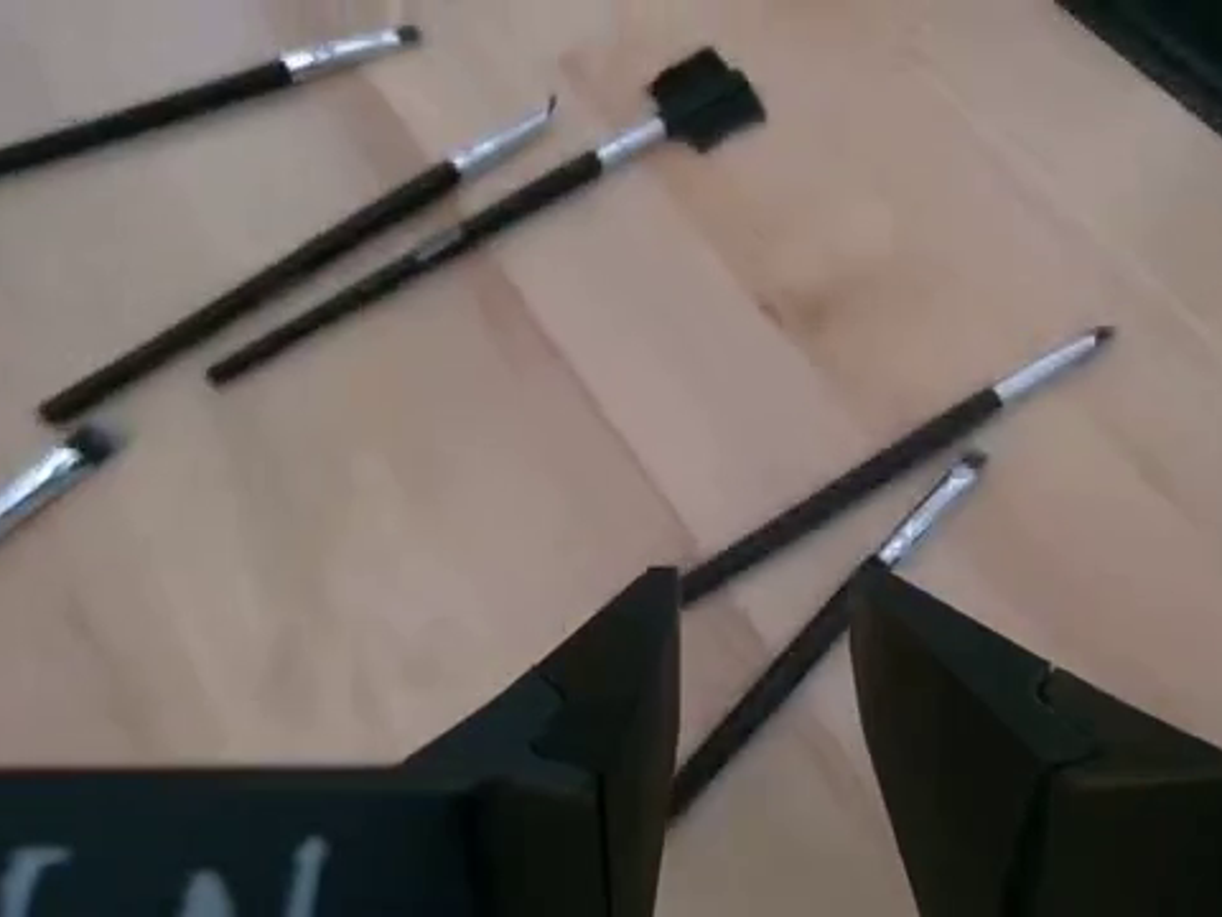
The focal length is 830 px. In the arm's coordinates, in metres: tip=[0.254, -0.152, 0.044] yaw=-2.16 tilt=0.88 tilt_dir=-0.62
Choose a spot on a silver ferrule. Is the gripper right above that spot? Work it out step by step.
Silver ferrule: at (961, 475)
Where the gripper would land: (739, 705)
Error right in the picture ≈ 0.048 m
Error up in the picture ≈ 0.048 m
Picture right, in the arm's axes = (cos(yaw), sin(yaw)) = (cos(-2.16), sin(-2.16)) = (-0.556, -0.831)
Picture up, in the arm's axes = (-sin(yaw), cos(yaw)) = (0.831, -0.556)
Move = error right × picture right + error up × picture up = 0.048 × (-0.556, -0.831) + 0.048 × (0.831, -0.556) = (0.013, -0.067) m
Target = tip + move = (0.254, -0.152) + (0.013, -0.067) = (0.267, -0.219) m
Distance to move = √(0.013² + (-0.067)²) = 0.068 m
Lined up (within 0.02 m)? 0.068 ≥ 0.02, so no
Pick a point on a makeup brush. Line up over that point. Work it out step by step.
Makeup brush: at (706, 105)
Where the gripper would land: (739, 705)
Error right in the picture ≈ -0.005 m
Error up in the picture ≈ 0.154 m
Picture right, in the arm's axes = (cos(yaw), sin(yaw)) = (cos(-2.16), sin(-2.16)) = (-0.556, -0.831)
Picture up, in the arm's axes = (-sin(yaw), cos(yaw)) = (0.831, -0.556)
Move = error right × picture right + error up × picture up = -0.005 × (-0.556, -0.831) + 0.154 × (0.831, -0.556) = (0.131, -0.081) m
Target = tip + move = (0.254, -0.152) + (0.131, -0.081) = (0.385, -0.233) m
Distance to move = √(0.131² + (-0.081)²) = 0.154 m
Lined up before moving (within 0.02 m)? 0.154 ≥ 0.02, so no
